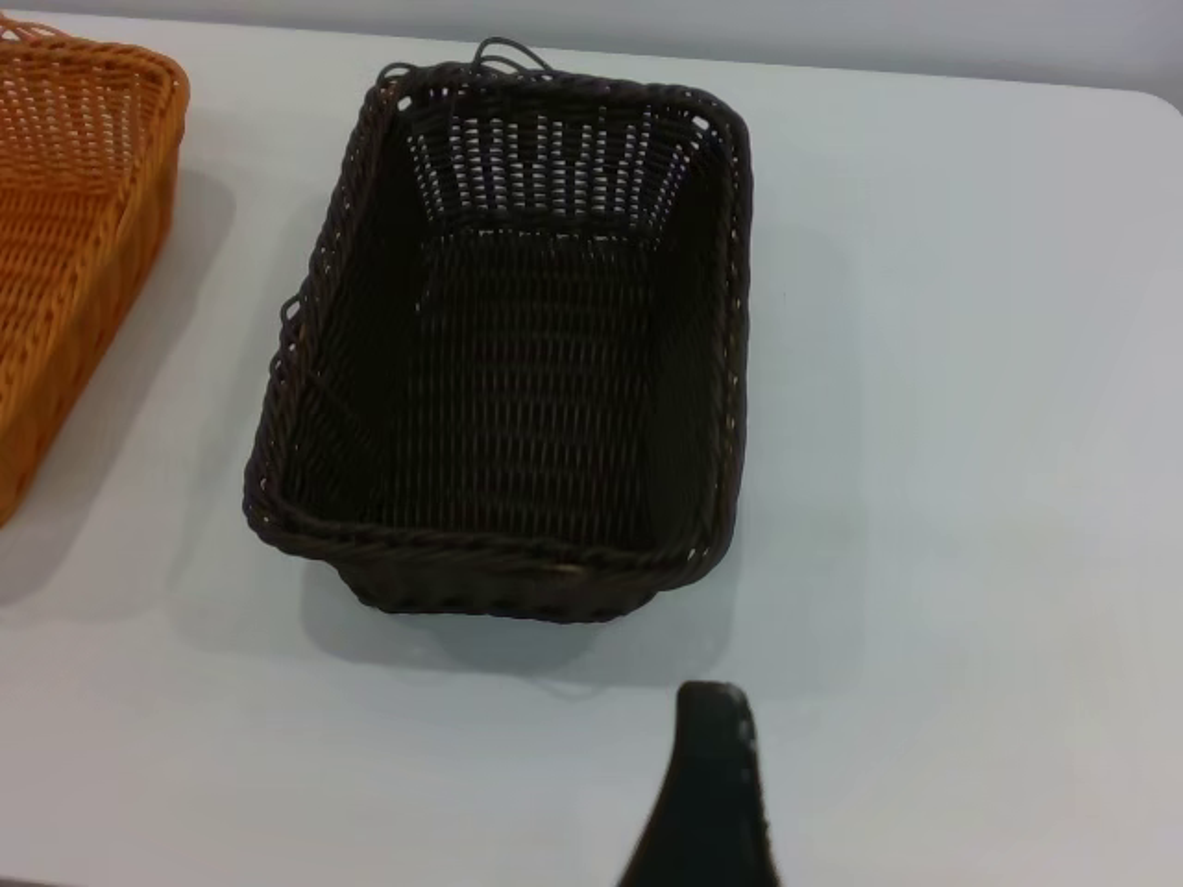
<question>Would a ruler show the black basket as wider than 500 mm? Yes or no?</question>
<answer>No.</answer>
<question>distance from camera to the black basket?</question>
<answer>603 mm.</answer>
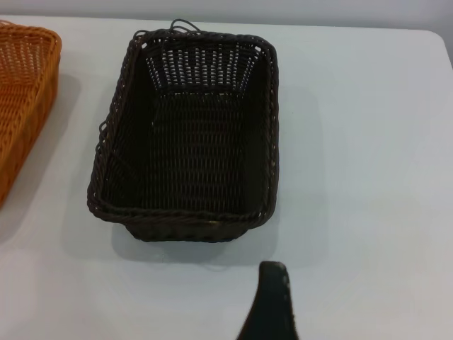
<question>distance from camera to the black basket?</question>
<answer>607 mm.</answer>
